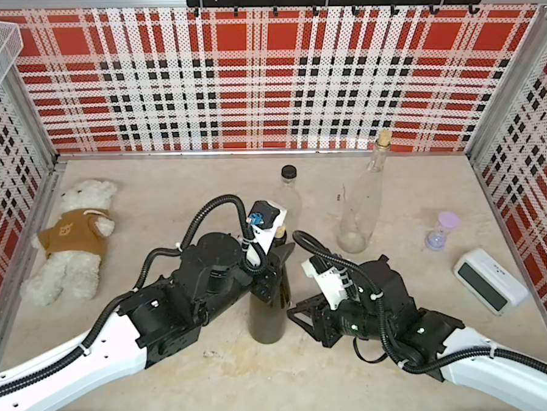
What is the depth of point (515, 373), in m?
0.51
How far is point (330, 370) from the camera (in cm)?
86.6
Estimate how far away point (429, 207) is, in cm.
111.9
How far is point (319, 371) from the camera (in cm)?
86.5
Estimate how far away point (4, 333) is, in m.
0.94
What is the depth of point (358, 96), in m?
1.16
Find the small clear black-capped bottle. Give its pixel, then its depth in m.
(288, 172), 0.843 m
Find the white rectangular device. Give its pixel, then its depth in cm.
(475, 270), 93.1 cm
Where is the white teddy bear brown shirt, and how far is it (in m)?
(72, 245), 0.981 m
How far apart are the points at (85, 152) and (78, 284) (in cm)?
51.3
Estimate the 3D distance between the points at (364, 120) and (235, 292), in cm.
78.5
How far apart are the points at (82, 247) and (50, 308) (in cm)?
14.1
